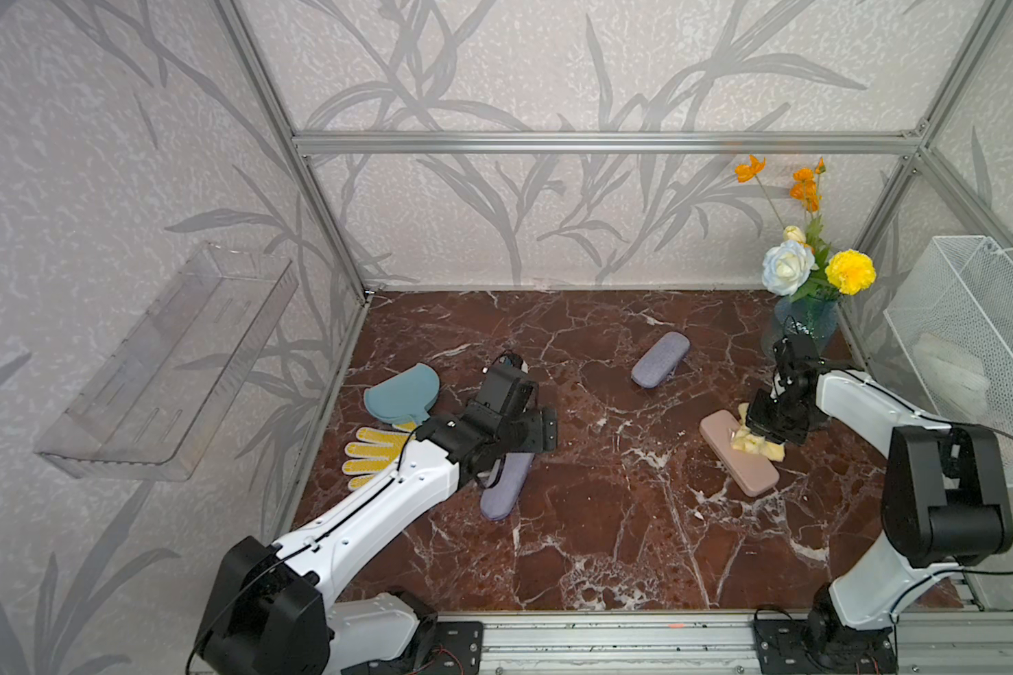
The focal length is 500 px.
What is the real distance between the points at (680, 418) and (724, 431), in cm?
9.3
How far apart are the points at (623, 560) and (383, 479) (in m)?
0.480
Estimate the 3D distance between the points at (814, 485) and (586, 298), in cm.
62.5
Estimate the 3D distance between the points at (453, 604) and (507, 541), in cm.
12.3
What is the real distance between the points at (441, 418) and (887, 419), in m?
0.501
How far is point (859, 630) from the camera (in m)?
0.641
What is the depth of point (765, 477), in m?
0.904
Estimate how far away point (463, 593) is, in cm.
80.7
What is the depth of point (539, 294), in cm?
122.5
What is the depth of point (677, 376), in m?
1.077
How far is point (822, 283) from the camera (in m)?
0.853
